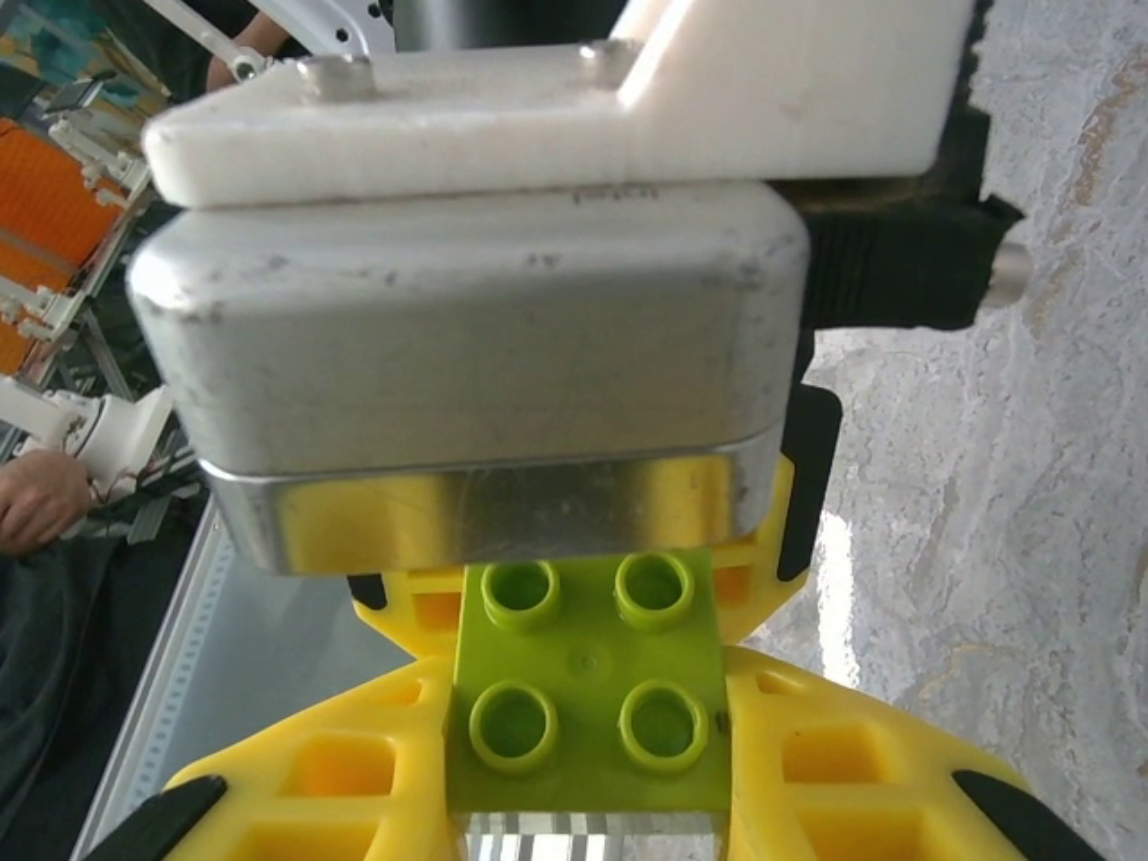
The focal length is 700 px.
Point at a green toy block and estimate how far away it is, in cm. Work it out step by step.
Pixel: (587, 707)
Opposite edges: (453, 683), (723, 681)
Apparent size = sqrt((723 - 453)**2 + (683 - 681)**2) = 270 px
True size ~ 3.1 cm
Distance = focal length * true size / apparent size = 700 * 3.1 / 270 = 8.0 cm
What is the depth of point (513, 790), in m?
0.07
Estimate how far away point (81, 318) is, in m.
2.84
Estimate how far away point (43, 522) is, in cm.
83.4
